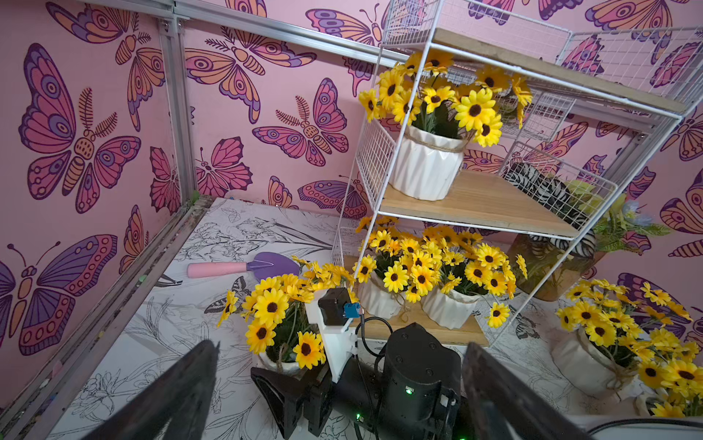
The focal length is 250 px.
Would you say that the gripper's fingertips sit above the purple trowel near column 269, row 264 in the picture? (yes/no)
no
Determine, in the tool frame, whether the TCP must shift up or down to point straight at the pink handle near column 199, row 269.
down
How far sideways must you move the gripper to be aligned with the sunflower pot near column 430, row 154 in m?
right by 0.112 meters
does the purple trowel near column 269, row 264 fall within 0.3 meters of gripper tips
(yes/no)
no
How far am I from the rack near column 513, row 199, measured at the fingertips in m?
around 0.422 meters
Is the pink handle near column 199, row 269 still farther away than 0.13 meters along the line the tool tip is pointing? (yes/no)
yes
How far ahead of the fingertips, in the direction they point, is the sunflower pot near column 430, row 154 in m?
around 0.241 meters
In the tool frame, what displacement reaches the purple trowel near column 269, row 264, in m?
left by 0.140 meters, down by 0.216 meters and forward by 0.334 meters
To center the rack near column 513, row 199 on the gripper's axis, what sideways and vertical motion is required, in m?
right by 0.283 meters and down by 0.071 meters
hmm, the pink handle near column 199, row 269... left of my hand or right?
left
